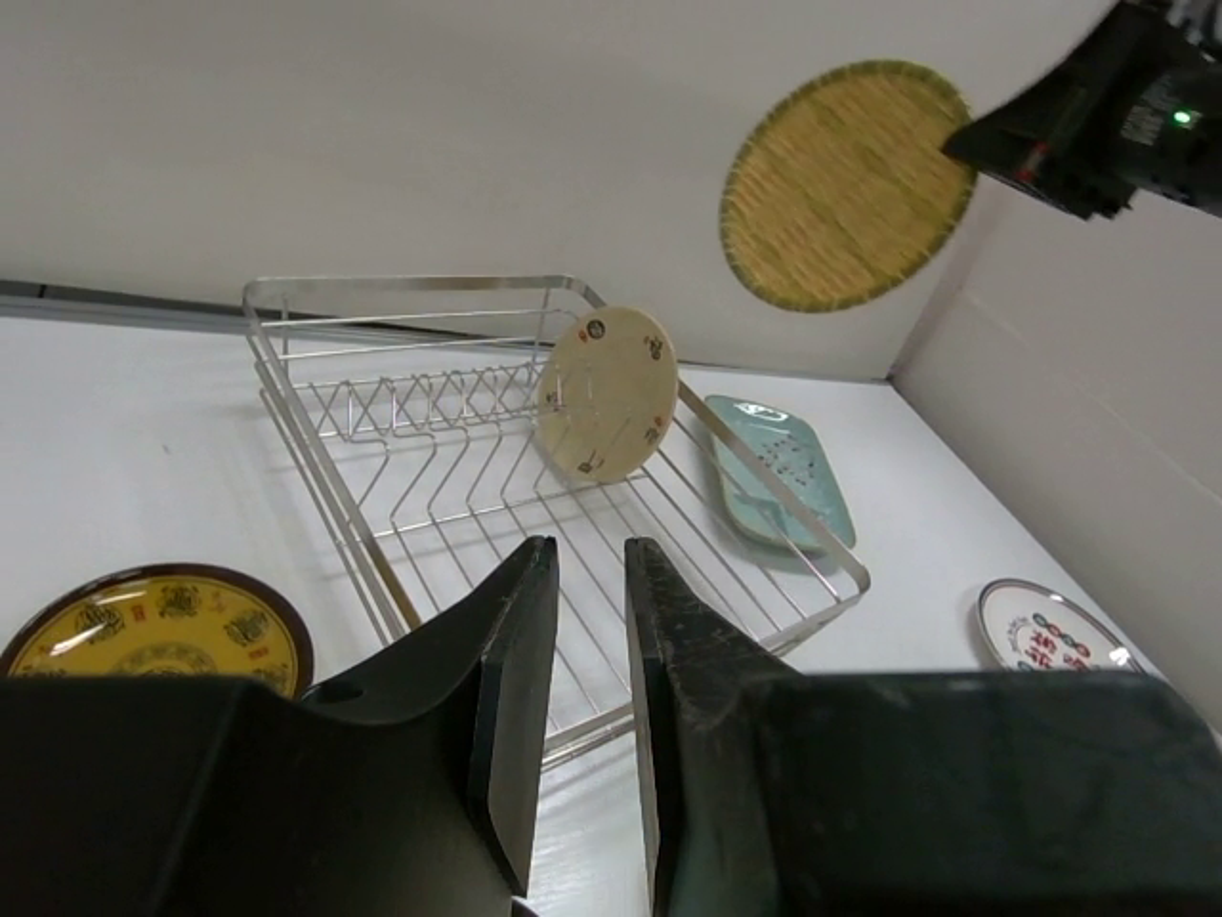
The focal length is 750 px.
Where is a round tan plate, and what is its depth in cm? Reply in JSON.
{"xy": [608, 386], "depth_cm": 62.9}
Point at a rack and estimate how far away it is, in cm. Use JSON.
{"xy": [401, 405], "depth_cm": 65.8}
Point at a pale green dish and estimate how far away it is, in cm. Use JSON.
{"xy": [774, 434], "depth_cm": 80.4}
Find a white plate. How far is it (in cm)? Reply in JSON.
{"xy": [1037, 631], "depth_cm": 72.4}
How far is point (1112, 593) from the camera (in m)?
0.828
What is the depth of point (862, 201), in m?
0.484
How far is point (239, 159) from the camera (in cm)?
59.7
